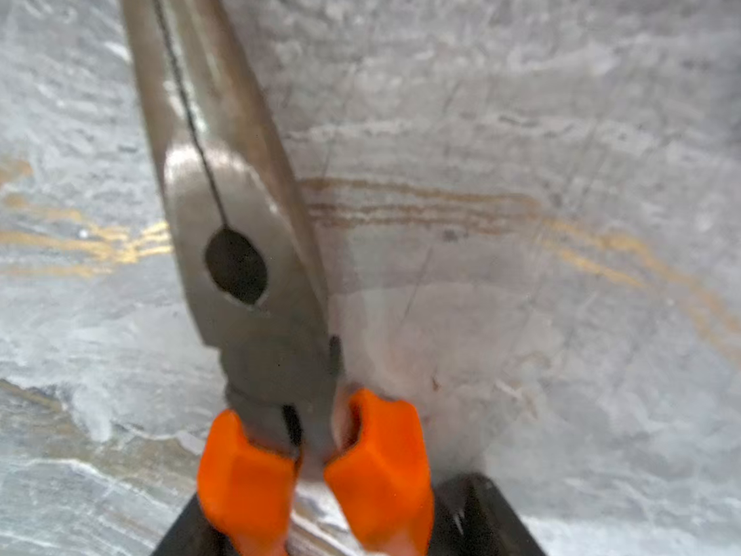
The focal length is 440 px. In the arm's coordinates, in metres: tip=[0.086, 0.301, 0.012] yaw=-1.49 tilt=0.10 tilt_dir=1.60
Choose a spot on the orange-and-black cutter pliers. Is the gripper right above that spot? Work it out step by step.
Orange-and-black cutter pliers: pixel (359, 439)
Spot straight below the gripper: (355, 485)
Gap right in the picture ≈ 0.002 m
Gap up in the picture ≈ 0.026 m
Picture right, in the arm's axes = (cos(yaw), sin(yaw)) = (cos(-1.49), sin(-1.49)) = (0.081, -0.997)
Picture up, in the arm's axes = (-sin(yaw), cos(yaw)) = (0.997, 0.081)
Move = gap right × picture right + gap up × picture up = 0.002 × (0.081, -0.997) + 0.026 × (0.997, 0.081) = (0.026, 0.000) m
New position = tip + move = (0.086, 0.301) + (0.026, 0.000) = (0.112, 0.301) m
Distance to move = √(0.026² + 0.000²) = 0.026 m
Lined up (within 0.02 m)? 0.026 ≥ 0.02, so no
